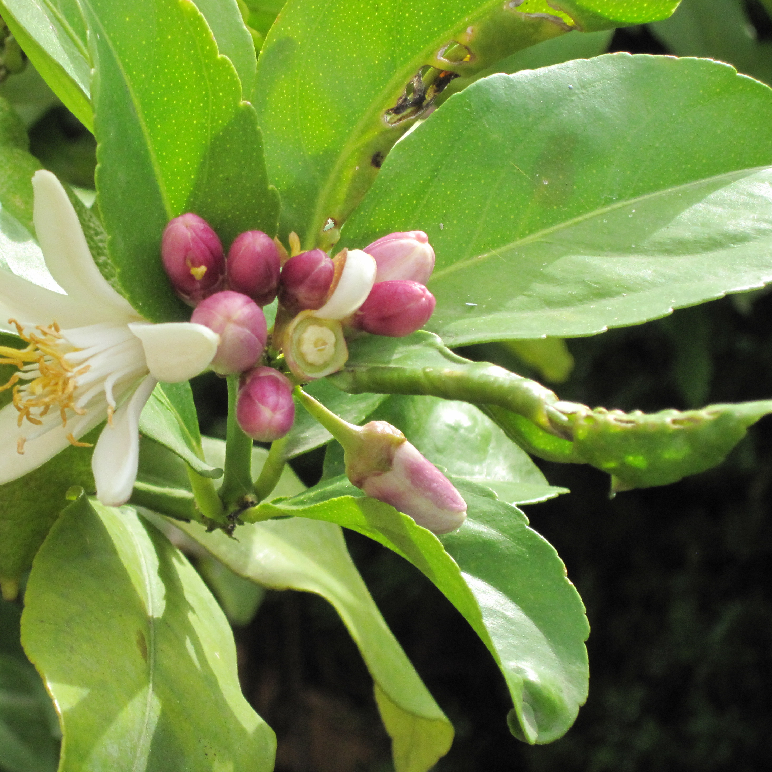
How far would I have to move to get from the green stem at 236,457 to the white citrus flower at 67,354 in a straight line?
39 millimetres
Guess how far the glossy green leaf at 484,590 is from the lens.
199 millimetres
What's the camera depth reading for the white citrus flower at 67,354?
190 millimetres
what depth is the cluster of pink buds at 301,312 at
189 millimetres
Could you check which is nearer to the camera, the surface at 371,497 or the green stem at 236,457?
the surface at 371,497
